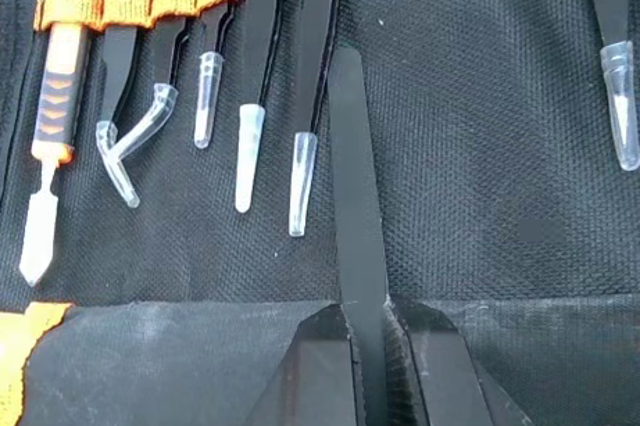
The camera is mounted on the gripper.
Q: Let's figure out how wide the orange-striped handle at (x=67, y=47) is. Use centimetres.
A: approximately 1.1 cm
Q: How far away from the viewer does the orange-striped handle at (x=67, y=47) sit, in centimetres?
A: approximately 15.3 cm
